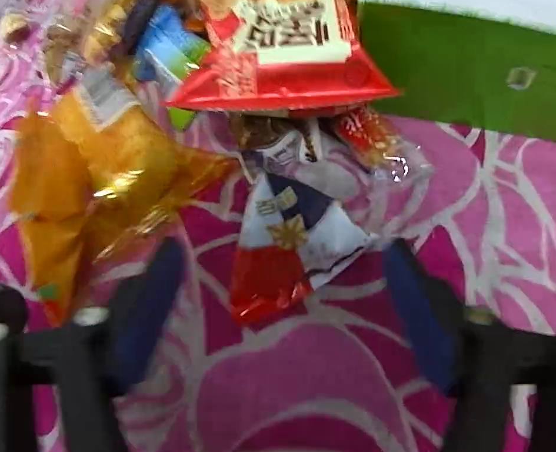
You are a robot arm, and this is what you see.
The green box located at x=503, y=64 lies at roughly 12 centimeters from the camera.
The red packet located at x=286, y=46 and the point at x=268, y=344 sit about 11 centimeters from each other.
Along the camera's viewing axis, the red packet located at x=286, y=46 is 12 centimeters out.
The point at x=91, y=265 lies at roughly 15 centimeters from the camera.
The z-distance from the camera to the point at x=268, y=344 is 13 centimeters.
From where the picture was taken, the point at x=244, y=284 is about 13 centimeters away.
